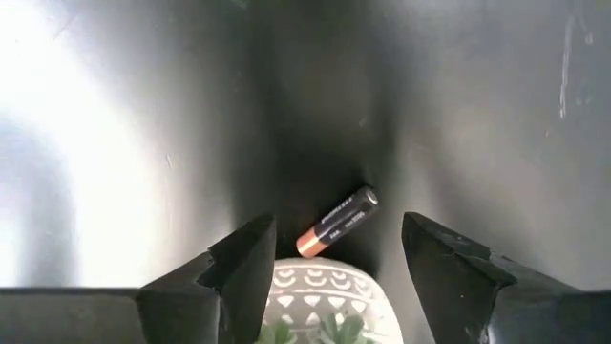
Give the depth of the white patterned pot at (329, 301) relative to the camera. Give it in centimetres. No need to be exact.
approx. 11 cm
